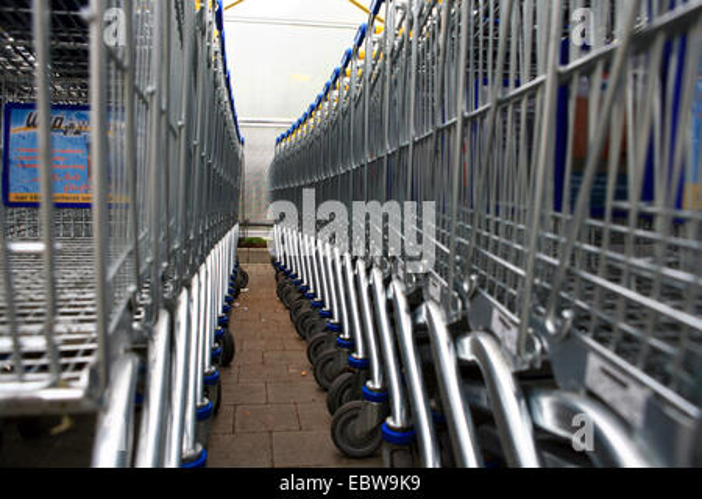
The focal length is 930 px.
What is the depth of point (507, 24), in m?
1.461
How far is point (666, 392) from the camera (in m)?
1.197
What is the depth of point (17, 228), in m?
2.052
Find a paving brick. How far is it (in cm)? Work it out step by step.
Position in the image: (304, 449)
Opposite edges: (273, 448), (345, 459)
Size in pixels = √((345 − 273)² + (459 − 448)²) = 73 px
Real size ≈ 15.9 cm
Depth = focal length × real size ÷ size in pixels = 930 × 15.9 ÷ 73 = 202.6 cm
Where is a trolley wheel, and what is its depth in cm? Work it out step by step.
Position in the image: (350, 435)
Opposite edges: (339, 409), (368, 456)
Size in pixels = √((368 − 339)² + (456 − 409)²) = 55 px
Real size ≈ 11.9 cm
Depth = focal length × real size ÷ size in pixels = 930 × 11.9 ÷ 55 = 201.2 cm
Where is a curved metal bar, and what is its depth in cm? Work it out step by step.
Position in the image: (414, 378)
Opposite edges: (395, 278), (432, 467)
Size in pixels = √((432 − 395)² + (467 − 278)²) = 193 px
Real size ≈ 37.1 cm
Depth = focal length × real size ÷ size in pixels = 930 × 37.1 ÷ 193 = 178.8 cm
